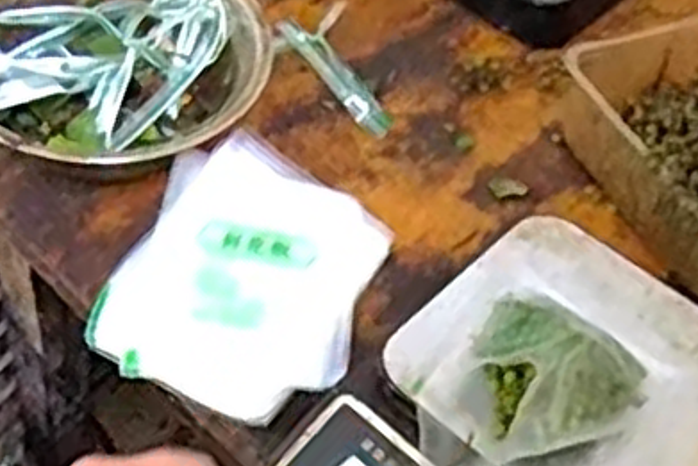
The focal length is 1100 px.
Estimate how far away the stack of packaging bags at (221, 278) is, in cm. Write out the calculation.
Endpoints: (266, 144), (127, 378)
Physical span ≈ 14.5 cm
Apparent span = √((266 − 127)² + (378 − 144)²) = 272 px
Depth = focal length × physical span / apparent span = 1100 × 14.5 / 272 = 58.6 cm
